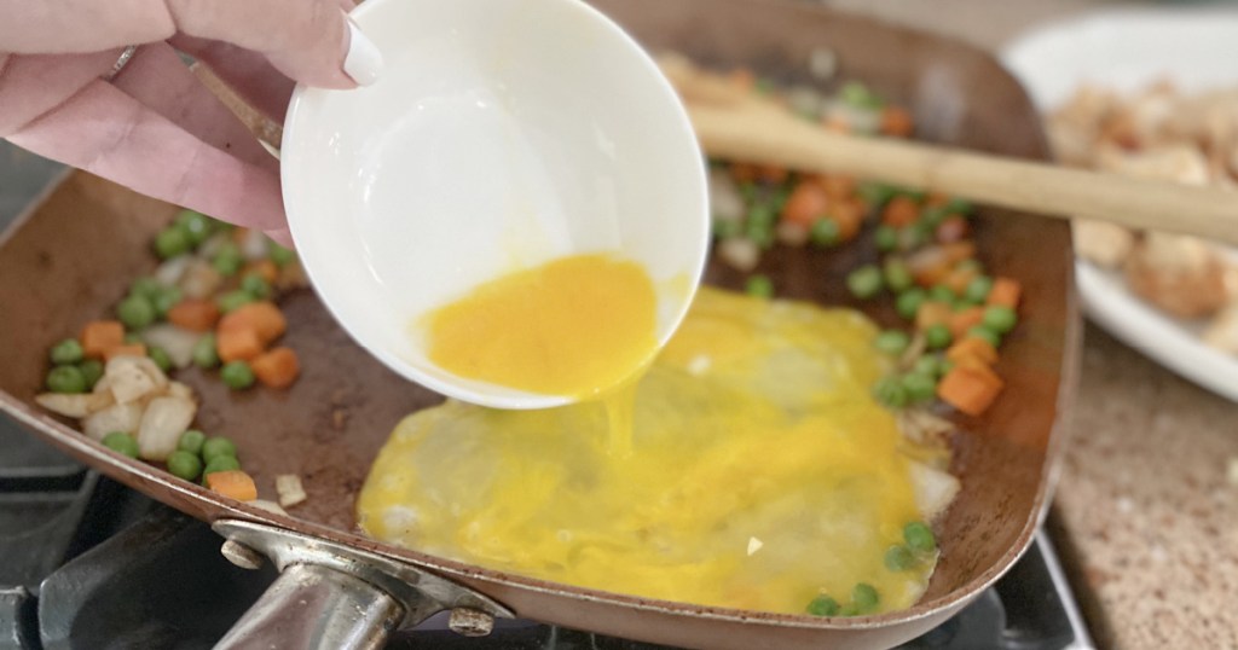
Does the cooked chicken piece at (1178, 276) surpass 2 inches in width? No.
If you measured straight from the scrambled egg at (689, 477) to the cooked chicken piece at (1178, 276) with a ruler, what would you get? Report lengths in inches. 6.1 inches.
